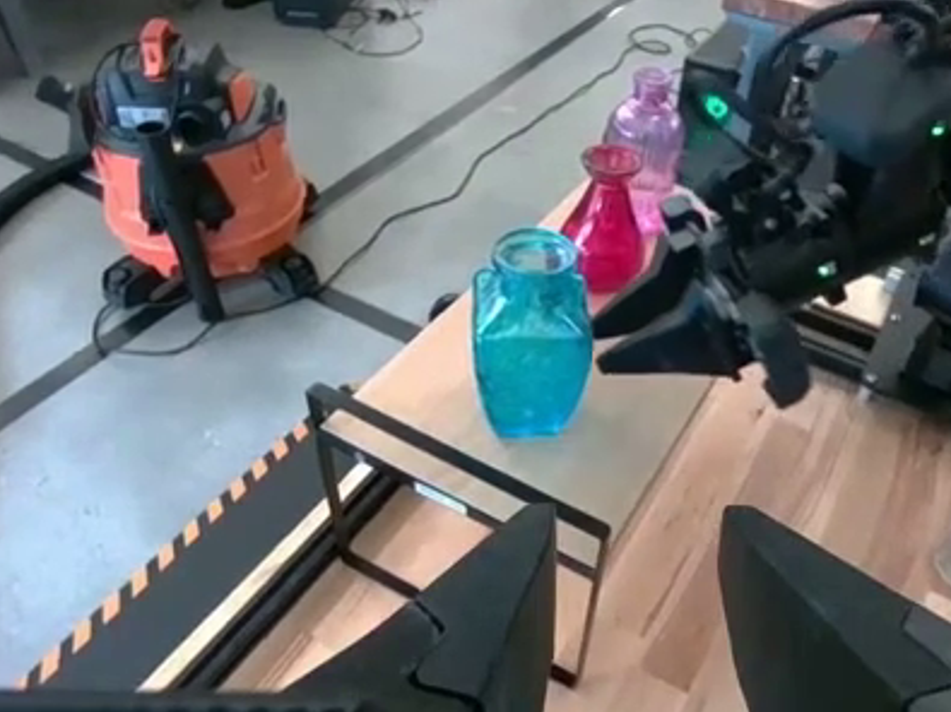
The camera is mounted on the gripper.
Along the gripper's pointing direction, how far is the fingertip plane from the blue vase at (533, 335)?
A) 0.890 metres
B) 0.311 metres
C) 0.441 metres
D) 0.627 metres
B
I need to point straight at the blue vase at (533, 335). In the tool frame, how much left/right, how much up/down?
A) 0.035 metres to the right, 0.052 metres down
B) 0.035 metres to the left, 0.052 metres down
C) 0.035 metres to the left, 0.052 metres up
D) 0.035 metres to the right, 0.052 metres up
B
